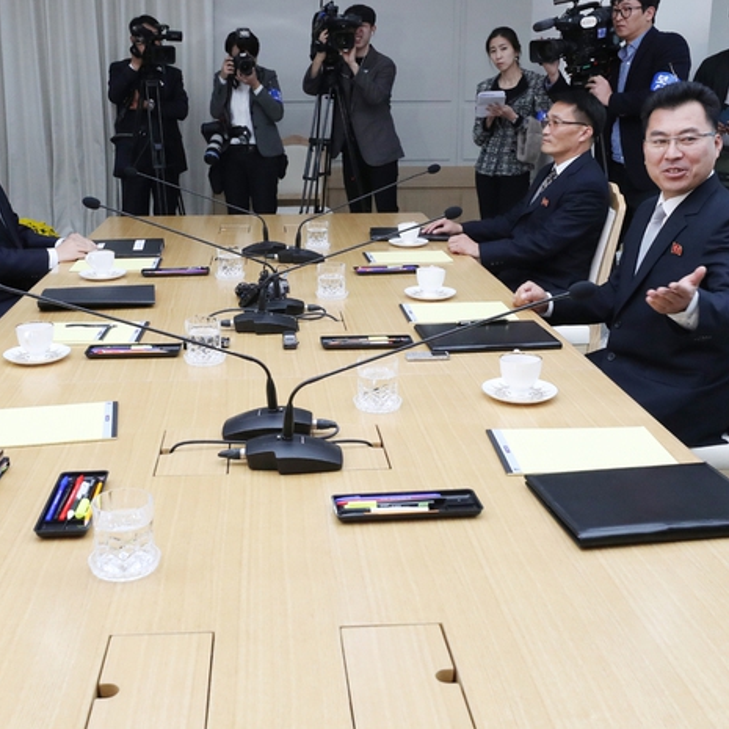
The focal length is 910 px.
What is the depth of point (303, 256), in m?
3.01
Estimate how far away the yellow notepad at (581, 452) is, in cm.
147.8
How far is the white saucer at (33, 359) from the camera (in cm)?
200.4
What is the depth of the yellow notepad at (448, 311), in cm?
238.3
